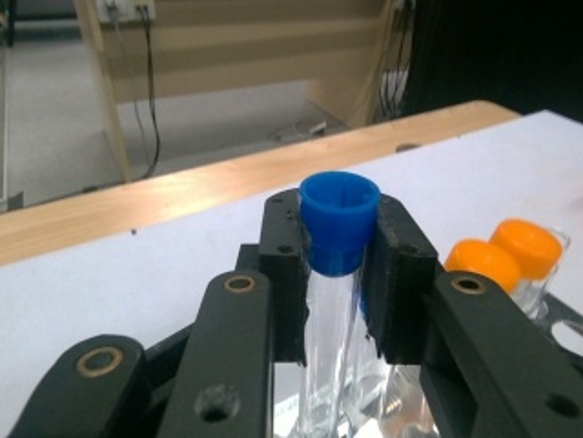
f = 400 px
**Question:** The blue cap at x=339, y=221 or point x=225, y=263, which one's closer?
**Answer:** The blue cap at x=339, y=221

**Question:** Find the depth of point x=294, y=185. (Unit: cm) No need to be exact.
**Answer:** 41 centimetres

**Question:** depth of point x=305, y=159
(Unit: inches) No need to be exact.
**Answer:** 18 inches

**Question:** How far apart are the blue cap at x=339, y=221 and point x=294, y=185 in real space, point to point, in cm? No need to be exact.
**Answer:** 33 centimetres

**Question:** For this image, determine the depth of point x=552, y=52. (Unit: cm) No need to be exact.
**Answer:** 112 centimetres

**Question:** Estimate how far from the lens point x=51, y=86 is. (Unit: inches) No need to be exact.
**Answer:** 94 inches

